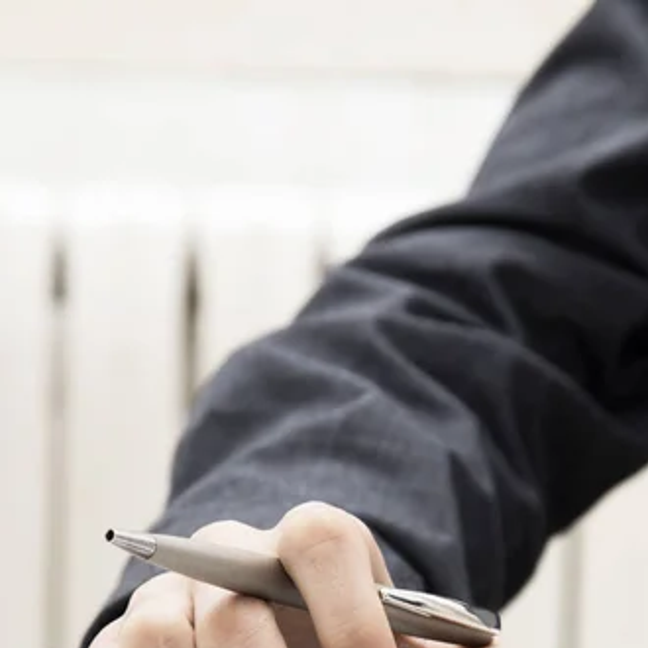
Query: How far off is the pen clip seen at (x=442, y=609) from the pen seen at (x=287, y=594)? Use a full sentence.
Result: The pen clip seen at (x=442, y=609) lies at a distance from the pen seen at (x=287, y=594) of about 4.3 centimeters.
Query: How far is it from point (x=309, y=478) over to point (x=330, y=529)? Tell me briefly.
Result: Straight-line distance, point (x=309, y=478) to point (x=330, y=529): 23.7 centimeters.
Query: Tell me how far into the scene point (x=305, y=558) sits, measured from the camera. Use a full sentence.
Result: Looking through the camera, point (x=305, y=558) is about 66.9 centimeters away.
Query: Estimate the distance between the camera and the pen seen at (x=287, y=594). Use a full sentence.
Result: The pen seen at (x=287, y=594) is at a depth of 68.0 centimeters.
Query: Of point (x=309, y=478) and point (x=356, y=605), which has the smaller depth? Use a full sentence.
Result: Comparing point (x=309, y=478) with point (x=356, y=605), the nearer to the camera is point (x=356, y=605).
Query: i need the depth for the pen clip
Use a full sentence.
Result: Relative to the camera, the pen clip sits at a depth of 68.7 centimeters.
Query: how about point (x=330, y=529), is it farther than 100 centimeters from the camera
(Y/N)
Result: N
